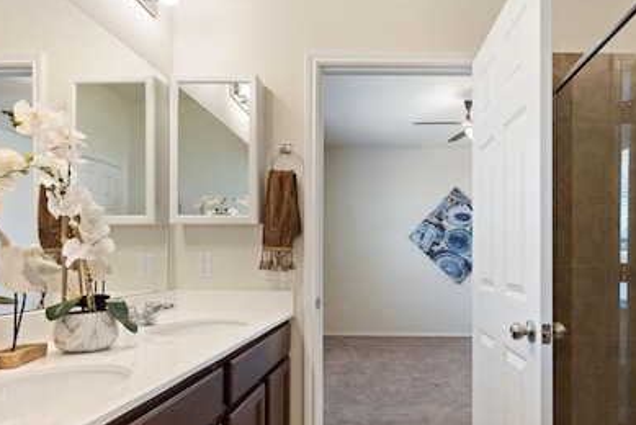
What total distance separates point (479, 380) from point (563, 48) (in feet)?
5.16

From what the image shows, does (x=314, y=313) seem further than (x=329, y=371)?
No

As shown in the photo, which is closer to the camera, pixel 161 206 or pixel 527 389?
pixel 527 389

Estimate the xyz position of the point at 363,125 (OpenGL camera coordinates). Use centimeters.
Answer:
(57, 99, -523)

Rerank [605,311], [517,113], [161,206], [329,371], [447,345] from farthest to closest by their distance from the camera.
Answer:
[447,345], [329,371], [161,206], [605,311], [517,113]

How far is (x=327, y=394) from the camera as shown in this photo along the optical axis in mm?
3524

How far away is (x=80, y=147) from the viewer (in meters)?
1.75

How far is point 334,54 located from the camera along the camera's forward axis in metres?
2.18

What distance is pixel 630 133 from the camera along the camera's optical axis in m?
1.65

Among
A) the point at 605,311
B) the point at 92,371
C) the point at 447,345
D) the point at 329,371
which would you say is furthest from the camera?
the point at 447,345

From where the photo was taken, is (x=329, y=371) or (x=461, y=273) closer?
(x=329, y=371)

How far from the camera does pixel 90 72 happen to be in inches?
70.8

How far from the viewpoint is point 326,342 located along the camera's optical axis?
5.55 metres

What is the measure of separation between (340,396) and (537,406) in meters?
2.59

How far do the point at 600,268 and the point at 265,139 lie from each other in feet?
5.38

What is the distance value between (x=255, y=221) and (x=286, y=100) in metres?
0.60

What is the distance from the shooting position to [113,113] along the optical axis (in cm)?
195

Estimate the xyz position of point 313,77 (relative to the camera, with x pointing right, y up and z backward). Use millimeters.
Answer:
(2, 619, -2191)

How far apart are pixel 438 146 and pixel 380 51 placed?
4.05 meters

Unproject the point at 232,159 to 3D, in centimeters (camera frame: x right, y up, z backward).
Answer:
(-37, 23, -218)

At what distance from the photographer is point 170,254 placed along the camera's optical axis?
2.24m

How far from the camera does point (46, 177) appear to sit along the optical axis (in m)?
1.33

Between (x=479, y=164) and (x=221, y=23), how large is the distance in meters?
1.39
